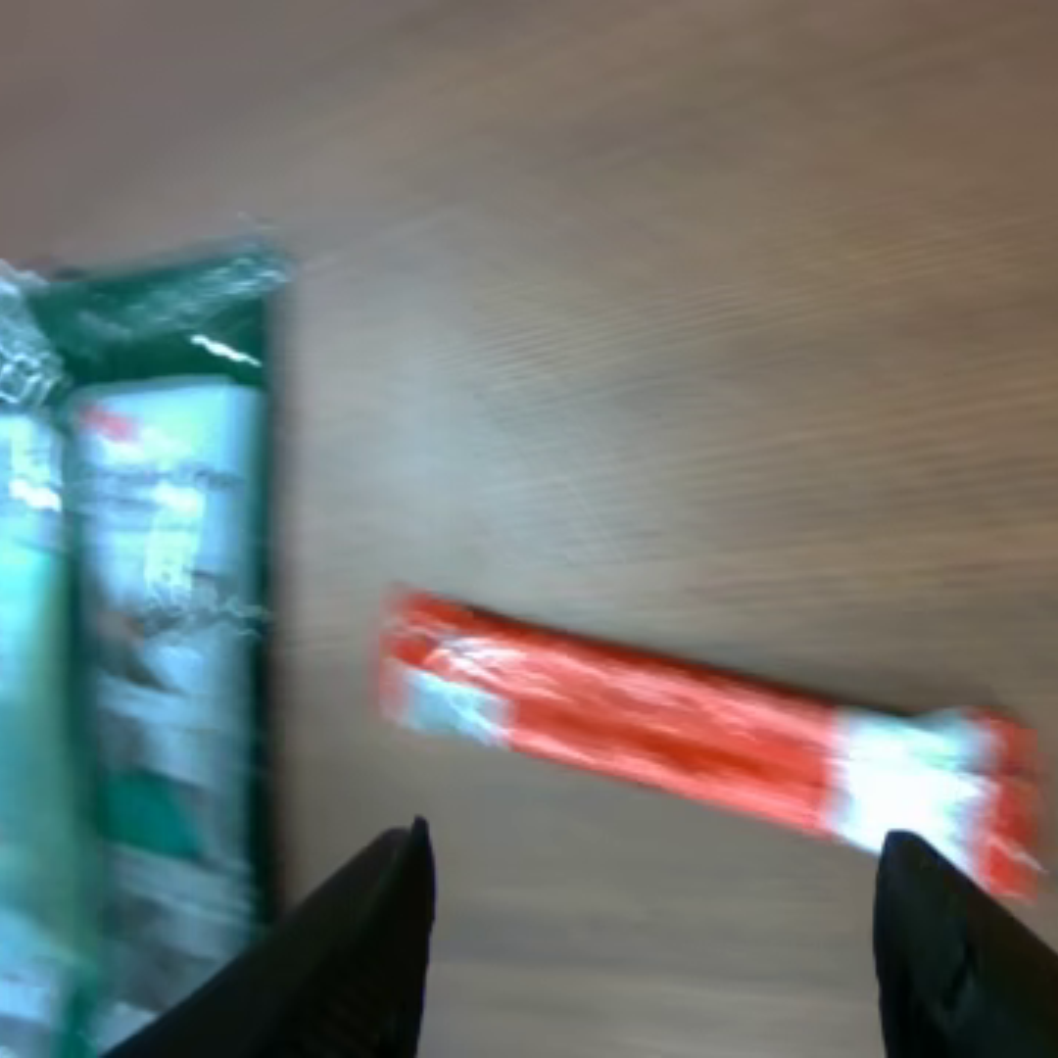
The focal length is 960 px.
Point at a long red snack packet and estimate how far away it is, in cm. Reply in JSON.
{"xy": [847, 774], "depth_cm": 18.9}
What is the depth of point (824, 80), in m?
0.200
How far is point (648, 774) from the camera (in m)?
0.210
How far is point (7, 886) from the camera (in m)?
0.260
